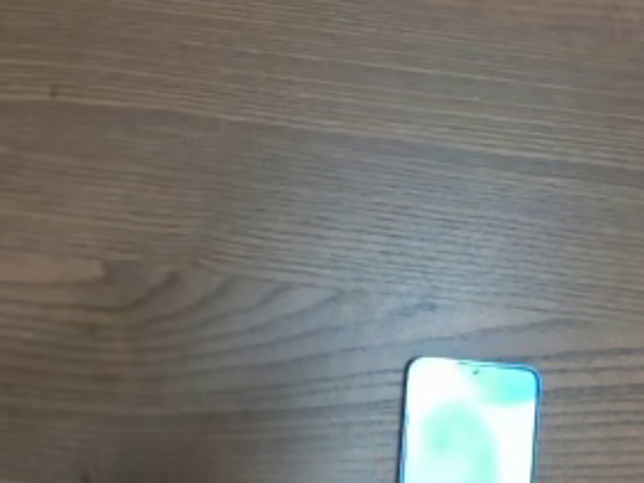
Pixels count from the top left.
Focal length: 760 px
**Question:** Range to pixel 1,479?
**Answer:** 394 mm

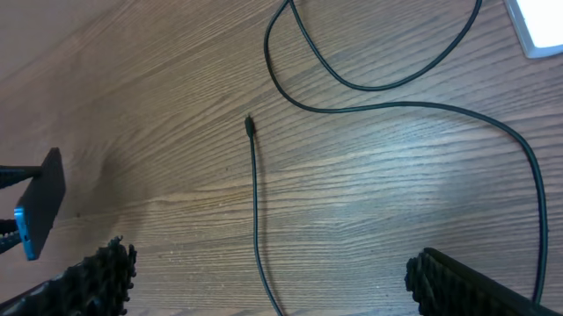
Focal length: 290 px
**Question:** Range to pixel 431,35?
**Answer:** 292 mm

